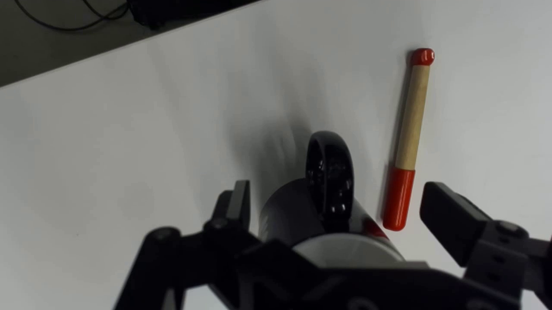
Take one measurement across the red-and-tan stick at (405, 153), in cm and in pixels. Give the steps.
Physical size: about 14.0 cm
Endpoints: (393, 230), (423, 48)
Size in the image = sqrt((423 - 393)^2 + (230 - 48)^2) = 184 px
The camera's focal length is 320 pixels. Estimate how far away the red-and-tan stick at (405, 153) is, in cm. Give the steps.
Depth = focal length * physical size / size in the image = 320 * 14.0 / 184 = 24.3 cm
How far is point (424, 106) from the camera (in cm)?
24.0
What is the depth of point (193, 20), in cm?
100.2
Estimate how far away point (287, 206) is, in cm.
20.5
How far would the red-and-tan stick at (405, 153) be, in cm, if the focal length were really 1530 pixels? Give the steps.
Depth = focal length * physical size / size in the image = 1530 * 14.0 / 184 = 116.4 cm
